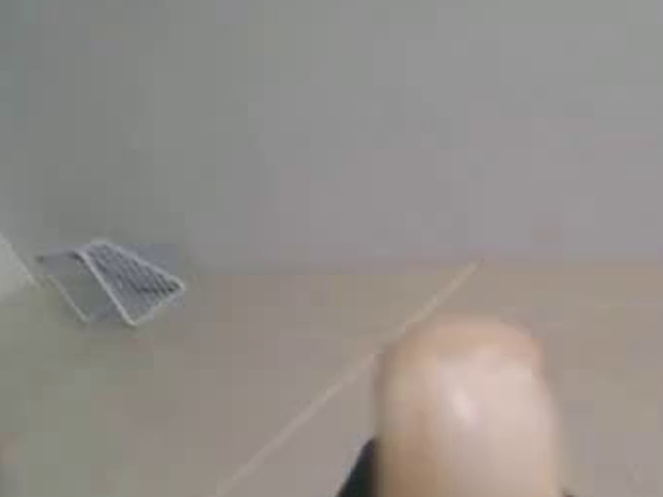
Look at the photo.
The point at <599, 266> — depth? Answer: About 71.6 cm
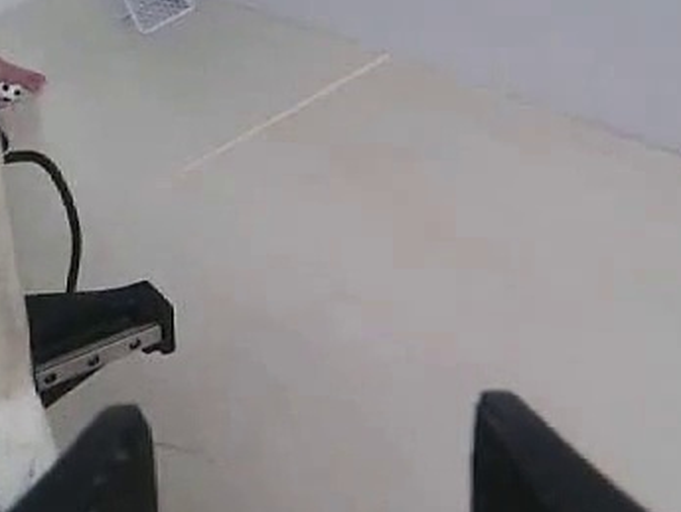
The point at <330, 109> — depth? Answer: About 86.6 cm
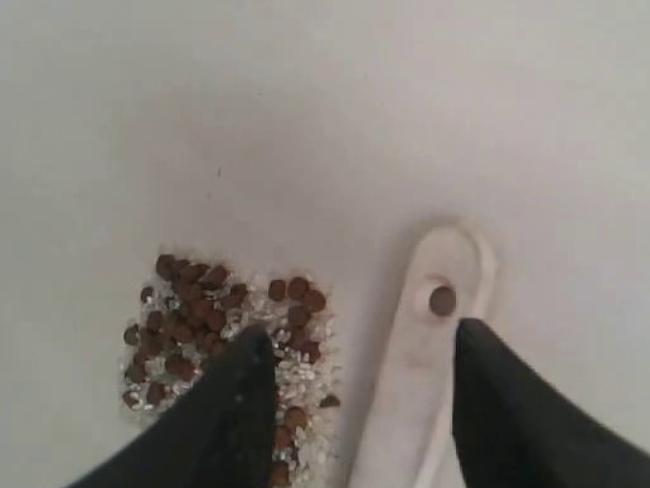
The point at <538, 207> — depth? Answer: About 17.4 cm
